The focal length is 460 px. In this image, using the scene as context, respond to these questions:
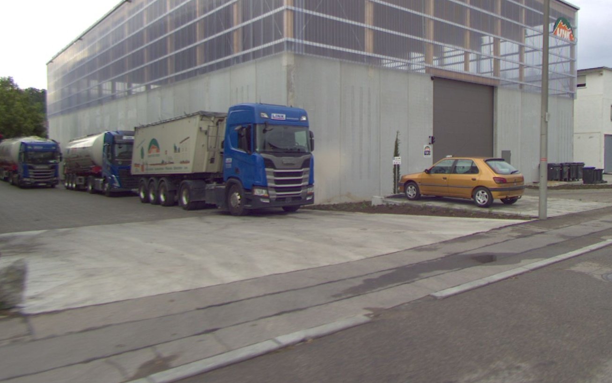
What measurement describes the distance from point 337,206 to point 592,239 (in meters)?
9.90

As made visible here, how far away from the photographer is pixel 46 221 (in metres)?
15.7

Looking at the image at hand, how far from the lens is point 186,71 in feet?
83.4

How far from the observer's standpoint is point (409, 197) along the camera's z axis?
15.2 m

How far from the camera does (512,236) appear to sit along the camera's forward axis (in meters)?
8.49

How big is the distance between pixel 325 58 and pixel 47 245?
41.3 feet

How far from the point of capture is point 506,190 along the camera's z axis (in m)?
12.4

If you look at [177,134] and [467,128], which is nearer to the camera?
[177,134]

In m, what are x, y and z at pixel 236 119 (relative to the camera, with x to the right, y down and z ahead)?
(-2.28, -2.30, 15.52)

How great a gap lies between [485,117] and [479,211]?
54.8 ft

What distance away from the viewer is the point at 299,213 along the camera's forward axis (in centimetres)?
1511

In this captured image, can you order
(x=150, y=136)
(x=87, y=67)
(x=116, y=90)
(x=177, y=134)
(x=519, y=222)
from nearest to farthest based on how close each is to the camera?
(x=519, y=222)
(x=177, y=134)
(x=150, y=136)
(x=116, y=90)
(x=87, y=67)

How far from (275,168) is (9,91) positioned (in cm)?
6988

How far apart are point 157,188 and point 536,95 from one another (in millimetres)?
24277

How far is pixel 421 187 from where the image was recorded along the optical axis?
1446 centimetres

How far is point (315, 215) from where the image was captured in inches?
557

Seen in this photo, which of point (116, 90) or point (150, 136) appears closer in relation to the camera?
point (150, 136)

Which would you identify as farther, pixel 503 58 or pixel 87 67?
pixel 87 67

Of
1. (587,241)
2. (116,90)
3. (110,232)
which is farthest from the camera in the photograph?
(116,90)

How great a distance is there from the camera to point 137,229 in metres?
12.2

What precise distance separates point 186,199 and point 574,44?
30.6 meters

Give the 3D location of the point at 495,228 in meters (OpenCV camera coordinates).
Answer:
(3.85, 0.72, 9.21)

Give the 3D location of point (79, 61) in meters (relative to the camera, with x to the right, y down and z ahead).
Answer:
(-21.45, -11.94, 45.63)
